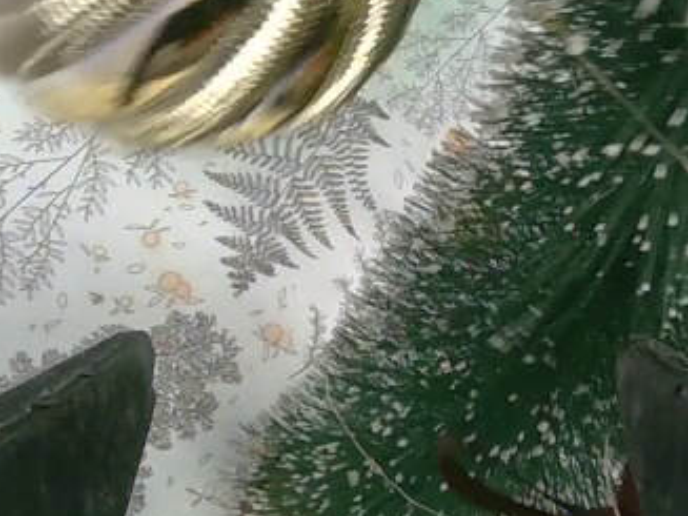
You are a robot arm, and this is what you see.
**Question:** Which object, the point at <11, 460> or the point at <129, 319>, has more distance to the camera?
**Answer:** the point at <129, 319>

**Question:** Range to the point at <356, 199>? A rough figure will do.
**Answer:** 486 mm

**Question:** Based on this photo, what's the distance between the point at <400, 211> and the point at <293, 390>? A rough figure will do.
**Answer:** 130 mm

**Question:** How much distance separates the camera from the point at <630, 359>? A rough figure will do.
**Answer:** 138 mm

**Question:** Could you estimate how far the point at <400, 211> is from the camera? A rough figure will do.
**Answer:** 496 mm

